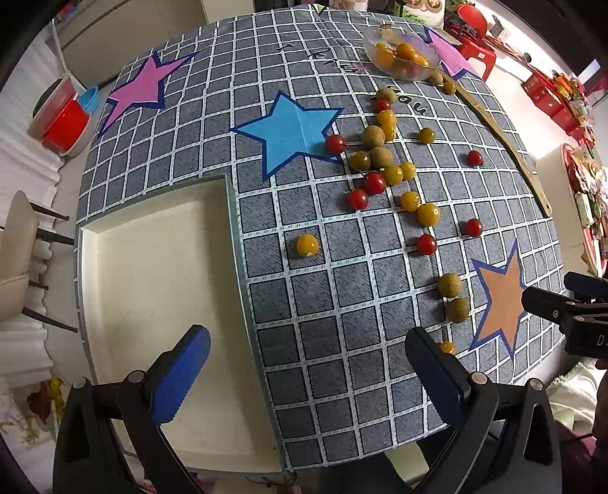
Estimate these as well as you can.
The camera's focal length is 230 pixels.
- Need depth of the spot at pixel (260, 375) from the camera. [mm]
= 181
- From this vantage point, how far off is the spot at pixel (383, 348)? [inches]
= 8.0
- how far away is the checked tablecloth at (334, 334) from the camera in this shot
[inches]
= 8.1
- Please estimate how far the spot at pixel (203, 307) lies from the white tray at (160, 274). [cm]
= 6.0
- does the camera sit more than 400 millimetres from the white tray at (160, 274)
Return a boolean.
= false
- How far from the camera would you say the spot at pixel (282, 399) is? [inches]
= 7.7
